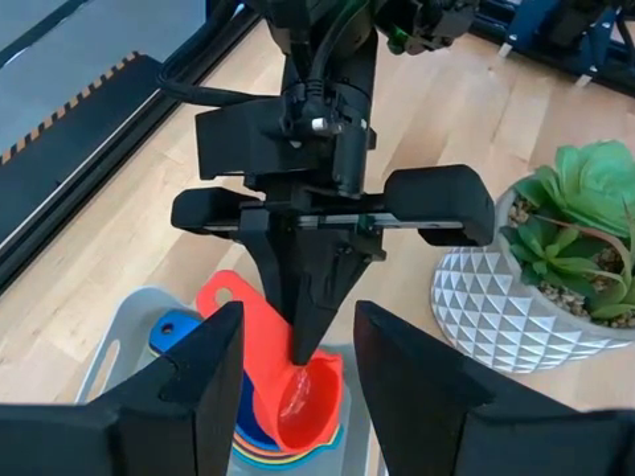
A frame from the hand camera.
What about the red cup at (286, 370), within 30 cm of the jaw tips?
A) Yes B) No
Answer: A
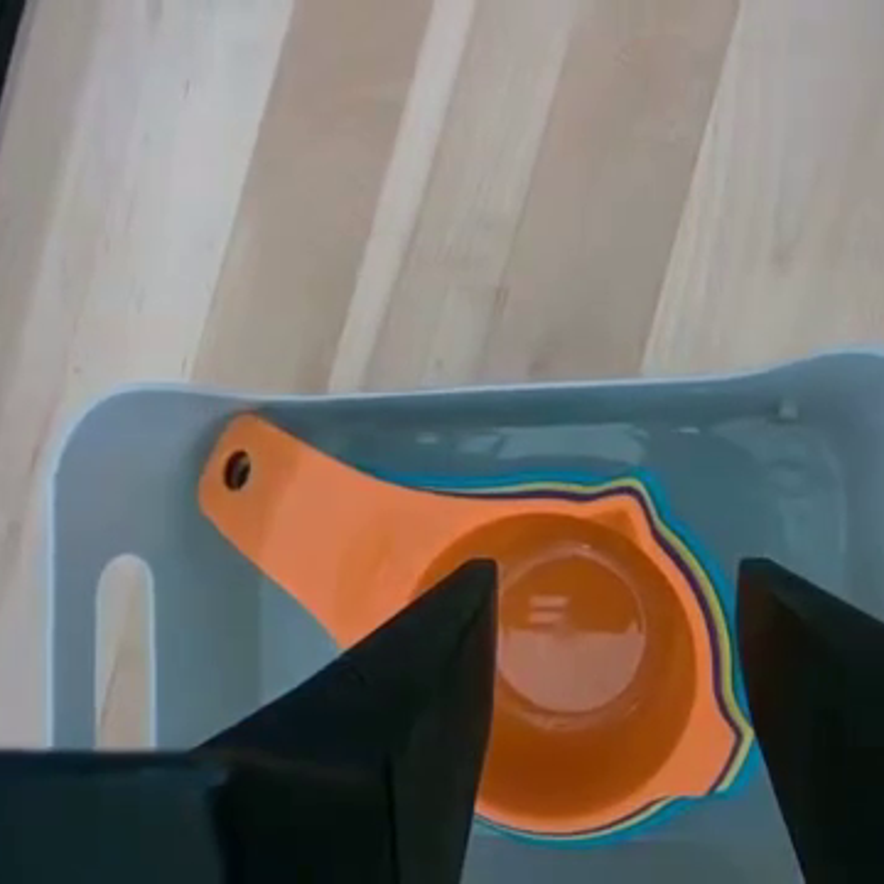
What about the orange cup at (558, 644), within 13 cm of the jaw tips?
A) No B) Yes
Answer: B
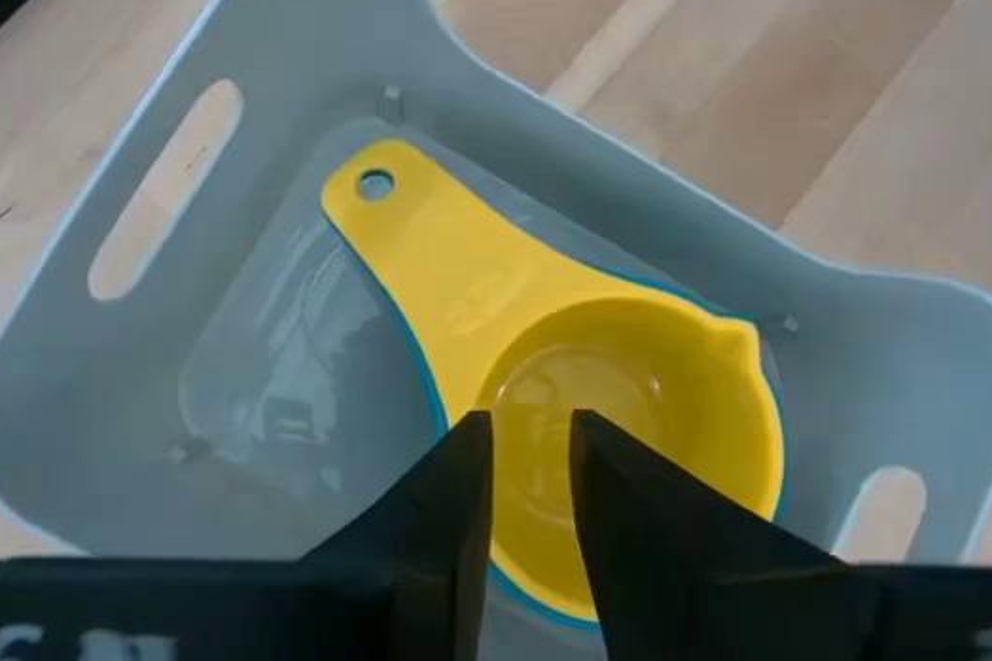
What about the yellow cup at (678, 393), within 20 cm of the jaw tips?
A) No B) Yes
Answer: B
